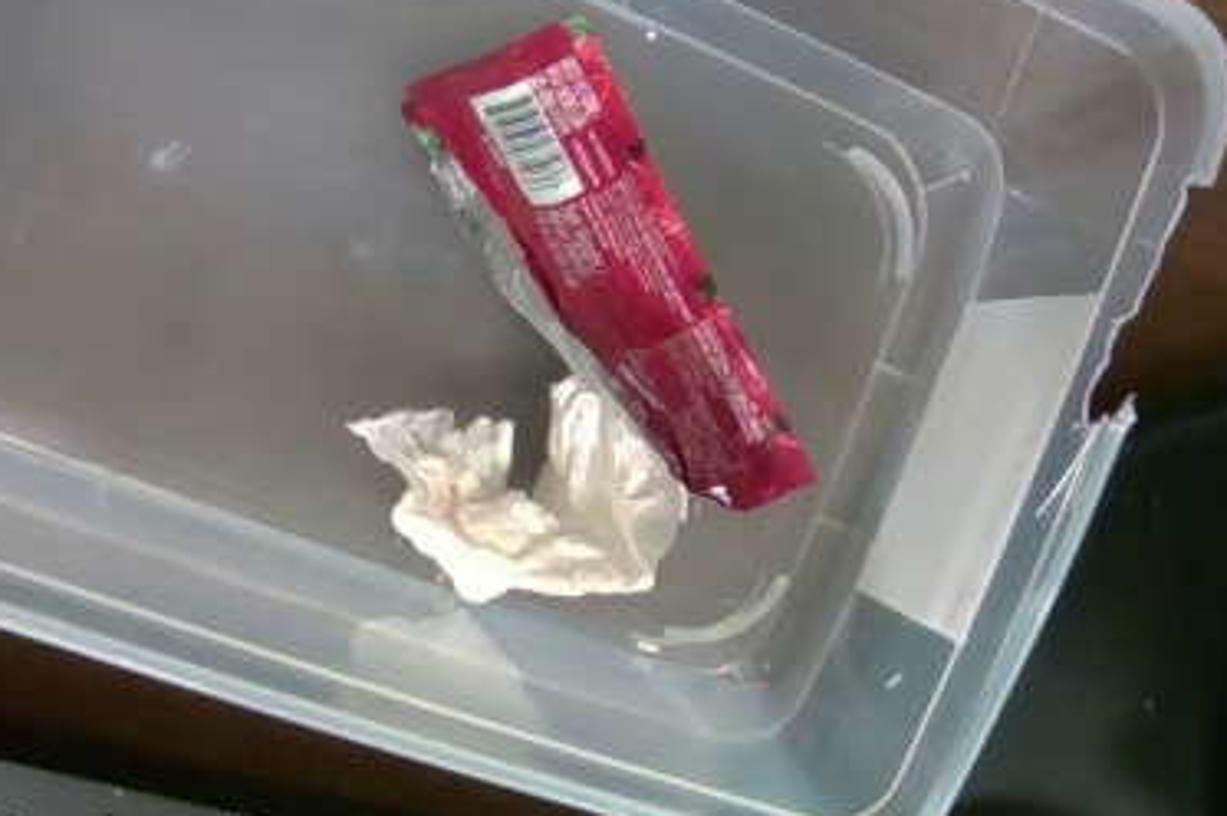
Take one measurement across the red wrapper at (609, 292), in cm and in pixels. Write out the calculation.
Physical span ≈ 12.8 cm
Edges: (489, 54), (715, 500)
Span in the image = √((715 − 489)² + (500 − 54)²) = 500 px
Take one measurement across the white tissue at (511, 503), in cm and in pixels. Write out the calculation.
Physical span ≈ 7.3 cm
Edges: (396, 526), (670, 472)
Span in the image = √((670 − 396)² + (526 − 472)²) = 279 px
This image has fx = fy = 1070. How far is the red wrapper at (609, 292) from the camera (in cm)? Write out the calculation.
Depth = focal length × physical span / span in the image = 1070 × 12.8 / 500 = 27.4 cm
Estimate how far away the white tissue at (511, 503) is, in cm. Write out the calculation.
Depth = focal length × physical span / span in the image = 1070 × 7.3 / 279 = 28.0 cm
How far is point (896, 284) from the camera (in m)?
0.307
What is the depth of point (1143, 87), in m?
0.213
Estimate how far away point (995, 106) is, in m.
0.291
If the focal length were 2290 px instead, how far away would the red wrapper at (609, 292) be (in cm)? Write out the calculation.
Depth = focal length × physical span / span in the image = 2290 × 12.8 / 500 = 58.6 cm
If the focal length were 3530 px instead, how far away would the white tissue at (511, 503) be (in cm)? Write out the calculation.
Depth = focal length × physical span / span in the image = 3530 × 7.3 / 279 = 92.4 cm
